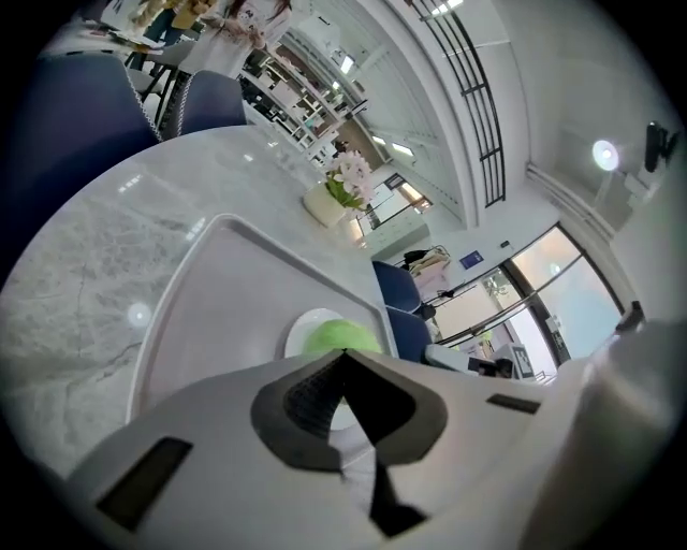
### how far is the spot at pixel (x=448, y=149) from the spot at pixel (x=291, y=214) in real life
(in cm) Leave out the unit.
324.8

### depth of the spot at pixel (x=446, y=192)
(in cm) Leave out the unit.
350.5

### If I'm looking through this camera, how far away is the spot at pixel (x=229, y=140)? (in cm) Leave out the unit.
27.4

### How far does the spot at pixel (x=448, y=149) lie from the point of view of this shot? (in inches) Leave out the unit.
82.5

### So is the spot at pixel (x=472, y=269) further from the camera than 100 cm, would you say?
Yes

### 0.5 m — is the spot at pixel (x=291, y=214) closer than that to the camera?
Yes

